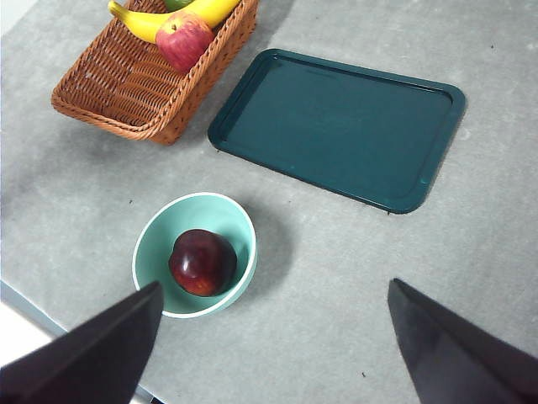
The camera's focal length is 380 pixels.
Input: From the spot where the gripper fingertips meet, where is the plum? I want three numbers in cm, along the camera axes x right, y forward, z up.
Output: (-6.5, 21.2, -2.5)
